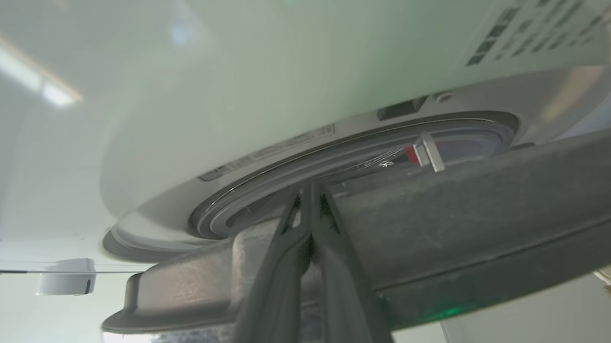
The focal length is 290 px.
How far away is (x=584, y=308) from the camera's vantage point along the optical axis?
455mm

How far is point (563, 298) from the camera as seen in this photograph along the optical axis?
495 millimetres

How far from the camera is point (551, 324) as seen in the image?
1.719 ft

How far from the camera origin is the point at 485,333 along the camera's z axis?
28.28 inches
